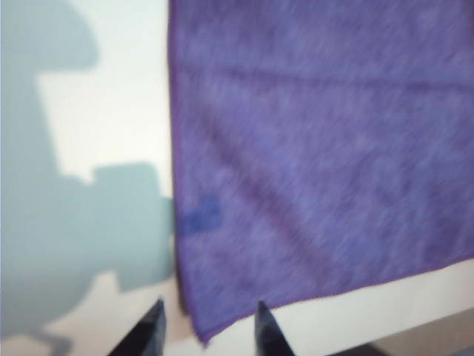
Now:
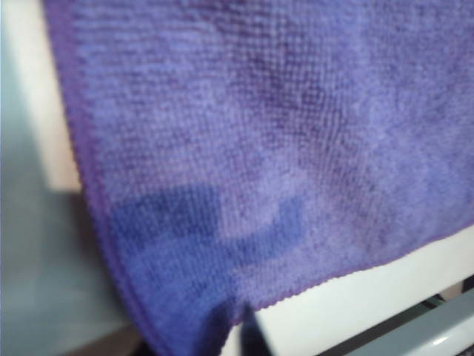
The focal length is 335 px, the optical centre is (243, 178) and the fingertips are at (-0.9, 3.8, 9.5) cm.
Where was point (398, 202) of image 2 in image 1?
[327, 252]
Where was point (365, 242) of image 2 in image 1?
[315, 277]
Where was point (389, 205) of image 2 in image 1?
[322, 254]
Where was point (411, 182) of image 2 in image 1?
[336, 241]
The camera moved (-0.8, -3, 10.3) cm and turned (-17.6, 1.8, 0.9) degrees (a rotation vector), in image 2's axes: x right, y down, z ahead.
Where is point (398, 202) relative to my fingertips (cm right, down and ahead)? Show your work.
In image 1: (327, 252)
Lens distortion: small
With the camera's turn undone = (327, 252) rotated by (17.6, -1.8, -0.9) degrees = (315, 146)
Disparity in x = 315 - 398 = -83 px
Pixels from centre = 315 - 243 = 72 px
Depth = (focal length * move right - pixels from centre * move ahead) / disparity = (335 * (-0.8) - 72 * 10.3) / (-83) = (-268 - 741.6) / (-83) = -1009.6 / (-83) = 12.2 cm
Right of the camera = (x - centre x) * depth / focal length = (398 - 243) * 12.2 / 335 = 5.6 cm
Down from the camera = (y - centre y) * depth / focal length = (202 - 178) * 12.2 / 335 = 0.9 cm
From the fingertips = (right, down, depth) - fingertips = (5.6, 0.9, 12.2) - (-0.9, 3.8, 9.5) = (6.5, -2.9, 2.7) cm
Would closing now pinch that exact spot? no
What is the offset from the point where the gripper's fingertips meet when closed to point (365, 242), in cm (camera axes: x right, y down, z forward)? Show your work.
In image 1: (315, 277)
Lens distortion: small
With the camera's turn undone = (315, 277) rotated by (17.6, -1.8, -0.9) degrees = (302, 170)
Disparity in y = 170 - 242 = -72 px
Pixels from centre = 170 - 178 = -8 px
Depth = (focal length * move down - pixels from centre * move ahead) / disparity = (335 * (-3) - (-8) * 10.3) / (-72) = (-1005 - (-82.4)) / (-72) = -922.6 / (-72) = 12.8 cm
Right of the camera = (x - centre x) * depth / focal length = (365 - 243) * 12.8 / 335 = 4.7 cm
Down from the camera = (y - centre y) * depth / focal length = (242 - 178) * 12.8 / 335 = 2.4 cm
From the fingertips = (right, down, depth) - fingertips = (4.7, 2.4, 12.8) - (-0.9, 3.8, 9.5) = (5.6, -1.4, 3.3) cm
Would closing now pinch that exact spot? no
